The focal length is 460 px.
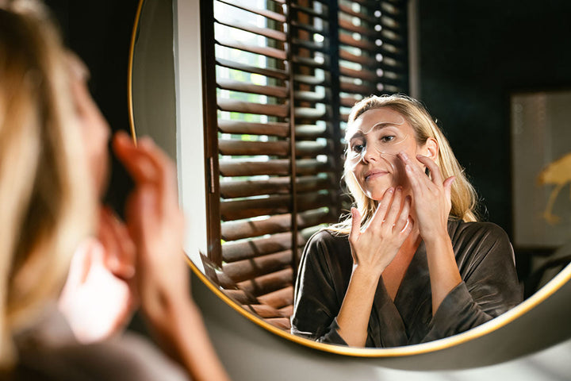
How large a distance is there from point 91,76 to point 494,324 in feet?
2.04

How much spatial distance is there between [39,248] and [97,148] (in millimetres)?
153

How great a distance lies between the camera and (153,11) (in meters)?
0.65

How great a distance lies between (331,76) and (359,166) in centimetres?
12

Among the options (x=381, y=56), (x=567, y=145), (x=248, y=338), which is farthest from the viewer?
(x=248, y=338)

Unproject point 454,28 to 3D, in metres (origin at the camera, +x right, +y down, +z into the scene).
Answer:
(0.19, -0.18, 0.51)

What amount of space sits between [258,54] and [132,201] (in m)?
0.27

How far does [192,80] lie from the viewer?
0.64m

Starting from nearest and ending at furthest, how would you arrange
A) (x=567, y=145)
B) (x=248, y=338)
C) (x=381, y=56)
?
(x=567, y=145), (x=381, y=56), (x=248, y=338)

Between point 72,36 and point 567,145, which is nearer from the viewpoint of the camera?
point 567,145

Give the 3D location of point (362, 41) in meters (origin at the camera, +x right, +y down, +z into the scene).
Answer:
(0.09, -0.18, 0.55)

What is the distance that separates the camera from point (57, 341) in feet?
2.00

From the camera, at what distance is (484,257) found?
20.1 inches

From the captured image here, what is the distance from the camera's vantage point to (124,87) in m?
0.69

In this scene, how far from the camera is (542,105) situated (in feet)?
1.56

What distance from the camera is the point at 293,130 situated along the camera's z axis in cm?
61

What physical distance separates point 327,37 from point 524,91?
0.24 m

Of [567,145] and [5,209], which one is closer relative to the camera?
[567,145]

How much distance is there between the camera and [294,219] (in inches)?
24.0

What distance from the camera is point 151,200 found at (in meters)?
0.63

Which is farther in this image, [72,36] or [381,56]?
[72,36]

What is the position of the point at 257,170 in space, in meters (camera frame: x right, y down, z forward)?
(-0.04, -0.03, 0.63)

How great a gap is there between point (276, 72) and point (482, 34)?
0.25 meters
